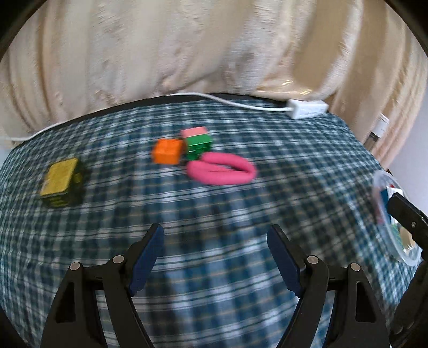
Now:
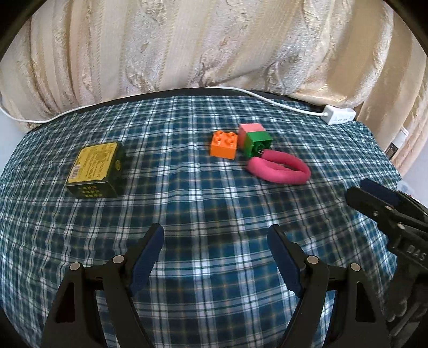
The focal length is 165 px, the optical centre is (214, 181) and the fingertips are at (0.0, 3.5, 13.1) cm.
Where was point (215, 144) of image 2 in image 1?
[157, 152]
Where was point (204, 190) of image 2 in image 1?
[146, 196]
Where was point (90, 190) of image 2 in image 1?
[57, 201]
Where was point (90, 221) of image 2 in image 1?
[58, 227]
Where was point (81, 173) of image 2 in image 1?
[50, 187]
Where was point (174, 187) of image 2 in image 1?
[120, 194]
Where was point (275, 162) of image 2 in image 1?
[216, 164]
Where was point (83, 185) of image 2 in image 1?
[51, 196]
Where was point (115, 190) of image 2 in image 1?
[77, 200]
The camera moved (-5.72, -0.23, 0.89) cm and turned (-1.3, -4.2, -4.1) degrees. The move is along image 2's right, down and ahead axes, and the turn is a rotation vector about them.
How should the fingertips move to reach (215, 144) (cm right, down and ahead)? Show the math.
Same point in image 1: (157, 152)
Lens distortion: small
Corrected for the turn = (157, 152) rotated by (1.3, 4.2, 4.1) degrees = (172, 145)
Disparity in x = 172 - 215 = -43 px
Pixels from centre = 172 - 214 = -42 px
Depth = (focal length * move right - pixels from centre * move ahead) / disparity = (165 * (-5.72) - (-42) * 0.89) / (-43) = (-943.8 - (-37.38)) / (-43) = -906.42 / (-43) = 21.1 cm
Right of the camera = (x - centre x) * depth / focal length = (215 - 214) * 21.1 / 165 = 0.1 cm
Down from the camera = (y - centre y) * depth / focal length = (144 - 181) * 21.1 / 165 = -4.7 cm
From the fingertips = (right, down, depth) - fingertips = (0.1, -4.7, 21.1) - (0.0, 3.5, 13.1) = (0.1, -8.2, 8.0) cm
Between the fingers? no
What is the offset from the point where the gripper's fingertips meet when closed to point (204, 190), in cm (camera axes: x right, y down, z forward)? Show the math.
Same point in image 1: (146, 196)
Lens distortion: too large to triangulate
Estimated depth: about 17.9 cm
Right of the camera = (x - centre x) * depth / focal length = (204 - 214) * 17.9 / 165 = -1.1 cm
Down from the camera = (y - centre y) * depth / focal length = (190 - 181) * 17.9 / 165 = 1.0 cm
From the fingertips = (right, down, depth) - fingertips = (-1.1, 1.0, 17.9) - (0.0, 3.5, 13.1) = (-1.1, -2.5, 4.8) cm
Between the fingers? no
